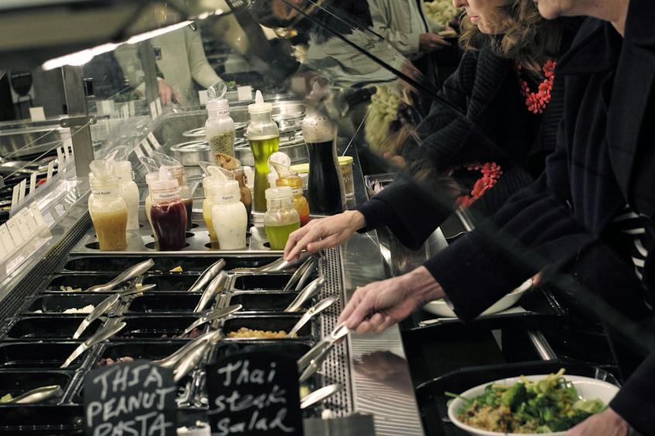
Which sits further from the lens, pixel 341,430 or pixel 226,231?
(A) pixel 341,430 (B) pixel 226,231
(B)
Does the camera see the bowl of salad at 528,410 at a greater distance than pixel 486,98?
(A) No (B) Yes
(A)
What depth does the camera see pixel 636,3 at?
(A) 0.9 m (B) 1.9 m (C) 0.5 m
(B)
